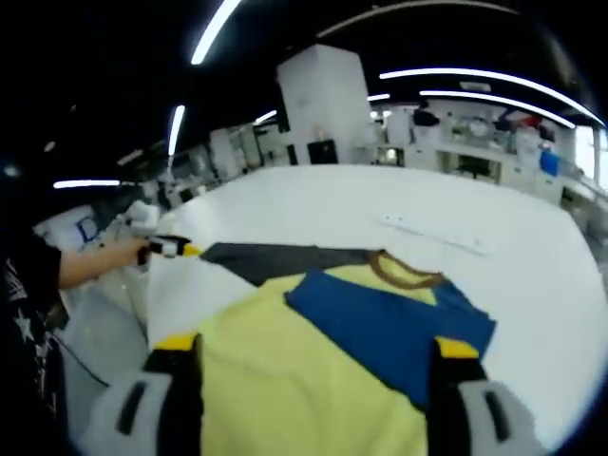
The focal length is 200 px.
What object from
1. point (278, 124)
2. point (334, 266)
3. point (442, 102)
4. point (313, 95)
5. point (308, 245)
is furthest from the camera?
point (442, 102)

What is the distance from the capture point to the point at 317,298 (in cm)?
29.4

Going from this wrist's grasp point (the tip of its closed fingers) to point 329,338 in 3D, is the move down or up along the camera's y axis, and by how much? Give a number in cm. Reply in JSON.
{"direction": "down", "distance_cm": 6.2}

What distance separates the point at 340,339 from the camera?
228 millimetres

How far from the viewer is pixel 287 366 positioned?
0.210m

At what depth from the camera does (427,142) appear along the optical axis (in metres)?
1.797

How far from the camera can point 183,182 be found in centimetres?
431.7

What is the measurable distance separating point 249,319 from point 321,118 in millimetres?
2940

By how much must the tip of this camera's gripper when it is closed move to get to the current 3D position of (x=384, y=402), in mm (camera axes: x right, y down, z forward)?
(62, 103, 20)

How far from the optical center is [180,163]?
161.64 inches

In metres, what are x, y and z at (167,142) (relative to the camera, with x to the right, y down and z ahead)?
(-3.593, -2.599, 3.475)

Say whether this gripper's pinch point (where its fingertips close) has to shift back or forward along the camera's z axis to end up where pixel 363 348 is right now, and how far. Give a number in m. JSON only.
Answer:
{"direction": "forward", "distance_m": 0.082}

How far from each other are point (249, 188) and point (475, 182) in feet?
4.053

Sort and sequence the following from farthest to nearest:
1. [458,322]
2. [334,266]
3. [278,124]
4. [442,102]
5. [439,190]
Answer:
[442,102] > [278,124] > [439,190] > [334,266] > [458,322]

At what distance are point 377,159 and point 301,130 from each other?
50.81 inches

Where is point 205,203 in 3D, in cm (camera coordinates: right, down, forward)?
(-68.0, -27.3, 112.4)

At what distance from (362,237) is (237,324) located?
31.0cm

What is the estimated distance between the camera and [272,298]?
0.315 m

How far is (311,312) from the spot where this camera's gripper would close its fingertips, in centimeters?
15.4

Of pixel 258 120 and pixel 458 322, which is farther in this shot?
pixel 258 120

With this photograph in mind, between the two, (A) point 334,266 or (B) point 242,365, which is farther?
(A) point 334,266

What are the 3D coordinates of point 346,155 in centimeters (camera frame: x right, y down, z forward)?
(49.2, -132.1, 264.9)

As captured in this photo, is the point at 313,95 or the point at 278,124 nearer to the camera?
the point at 313,95

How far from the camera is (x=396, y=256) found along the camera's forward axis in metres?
0.351

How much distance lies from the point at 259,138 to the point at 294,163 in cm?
281.8

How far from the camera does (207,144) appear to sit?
4.435 meters

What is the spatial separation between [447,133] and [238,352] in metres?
5.585
